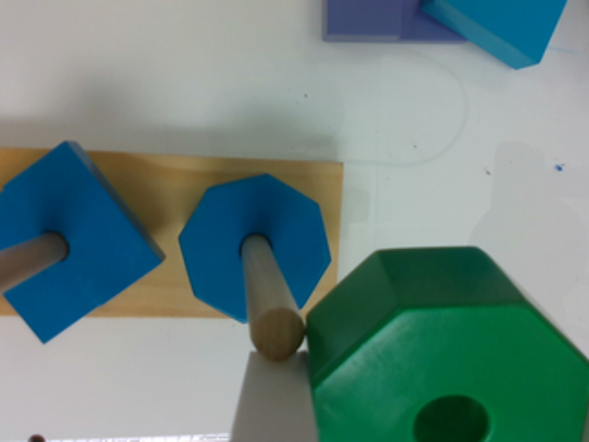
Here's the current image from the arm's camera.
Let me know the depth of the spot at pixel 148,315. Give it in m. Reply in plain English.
Its depth is about 0.303m.
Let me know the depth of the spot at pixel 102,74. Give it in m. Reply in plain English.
Its depth is about 0.304m.
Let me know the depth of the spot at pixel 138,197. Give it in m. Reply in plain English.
Its depth is about 0.293m.
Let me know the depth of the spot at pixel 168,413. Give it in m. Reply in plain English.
Its depth is about 0.327m.
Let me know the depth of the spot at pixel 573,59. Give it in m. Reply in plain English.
Its depth is about 0.323m.
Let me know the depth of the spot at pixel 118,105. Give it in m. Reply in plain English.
Its depth is about 0.306m.
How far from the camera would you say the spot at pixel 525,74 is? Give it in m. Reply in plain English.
Close to 0.322m.
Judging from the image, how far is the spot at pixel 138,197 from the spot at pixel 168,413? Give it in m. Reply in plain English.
My estimate is 0.127m.
